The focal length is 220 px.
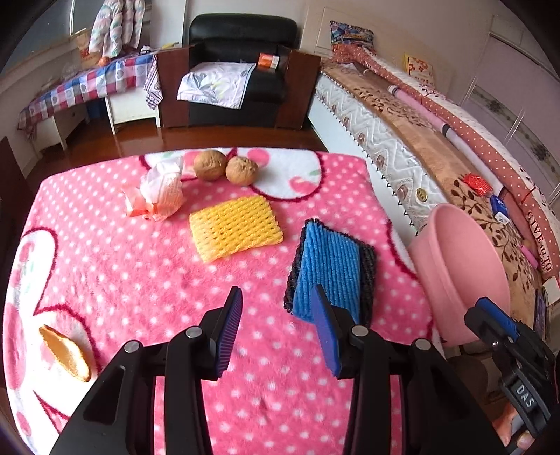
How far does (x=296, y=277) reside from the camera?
0.160m

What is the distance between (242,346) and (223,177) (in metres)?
0.183

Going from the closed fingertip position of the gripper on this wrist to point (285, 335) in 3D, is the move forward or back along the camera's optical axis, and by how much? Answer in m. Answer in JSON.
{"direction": "forward", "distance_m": 0.029}

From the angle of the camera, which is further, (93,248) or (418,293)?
(418,293)

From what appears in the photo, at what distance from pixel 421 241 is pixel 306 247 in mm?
180

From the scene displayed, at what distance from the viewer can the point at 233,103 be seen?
101.1 centimetres

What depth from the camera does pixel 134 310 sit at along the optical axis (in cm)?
14.3

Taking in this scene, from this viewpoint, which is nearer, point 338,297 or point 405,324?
point 338,297

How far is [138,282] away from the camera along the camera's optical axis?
0.514 feet

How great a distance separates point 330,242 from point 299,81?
3.973 ft

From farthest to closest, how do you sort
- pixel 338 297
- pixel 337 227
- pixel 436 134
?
pixel 436 134
pixel 337 227
pixel 338 297

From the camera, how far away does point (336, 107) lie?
35.46 inches

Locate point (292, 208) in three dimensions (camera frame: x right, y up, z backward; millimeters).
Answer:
(15, 32, -236)

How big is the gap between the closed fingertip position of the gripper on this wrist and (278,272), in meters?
0.060

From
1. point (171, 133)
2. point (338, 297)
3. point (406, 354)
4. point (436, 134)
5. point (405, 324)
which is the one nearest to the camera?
point (406, 354)

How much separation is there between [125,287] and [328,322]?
168 mm

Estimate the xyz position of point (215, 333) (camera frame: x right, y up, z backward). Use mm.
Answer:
(-25, -38, -78)

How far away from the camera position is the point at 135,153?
0.970 metres

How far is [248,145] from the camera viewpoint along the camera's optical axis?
1125mm

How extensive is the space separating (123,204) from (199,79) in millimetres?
1086

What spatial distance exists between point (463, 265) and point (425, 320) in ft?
0.805

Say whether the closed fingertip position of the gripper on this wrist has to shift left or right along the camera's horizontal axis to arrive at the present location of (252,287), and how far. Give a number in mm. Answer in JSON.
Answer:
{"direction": "left", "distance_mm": 22}

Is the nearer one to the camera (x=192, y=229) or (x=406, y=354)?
(x=406, y=354)

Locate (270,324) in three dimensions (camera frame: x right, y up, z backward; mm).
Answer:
(-7, -70, -163)

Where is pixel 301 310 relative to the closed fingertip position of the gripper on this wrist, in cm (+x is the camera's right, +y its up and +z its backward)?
(1.5, -1.4, -0.8)

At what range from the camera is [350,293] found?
15.9cm

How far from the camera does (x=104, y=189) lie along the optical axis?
197 mm
